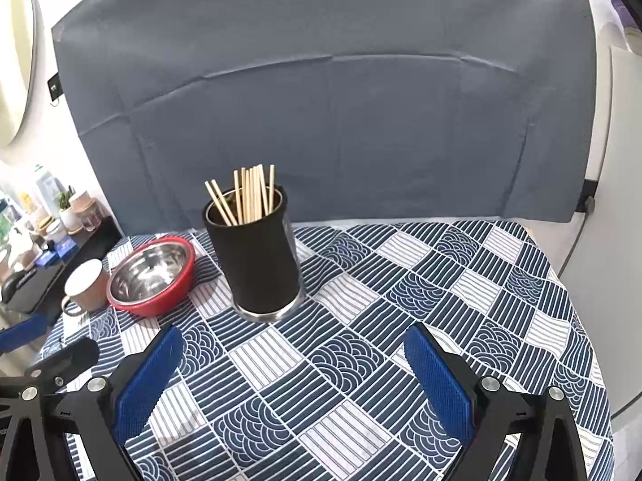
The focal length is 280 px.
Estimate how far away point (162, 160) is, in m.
0.502
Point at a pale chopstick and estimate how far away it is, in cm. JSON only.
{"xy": [212, 194], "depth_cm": 35.3}
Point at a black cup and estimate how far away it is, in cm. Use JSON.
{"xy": [257, 252], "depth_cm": 32.1}
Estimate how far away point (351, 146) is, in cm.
43.6
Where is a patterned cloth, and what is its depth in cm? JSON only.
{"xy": [306, 414], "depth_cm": 27.2}
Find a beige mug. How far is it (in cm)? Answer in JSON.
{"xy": [84, 287], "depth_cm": 40.7}
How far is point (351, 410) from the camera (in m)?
0.268
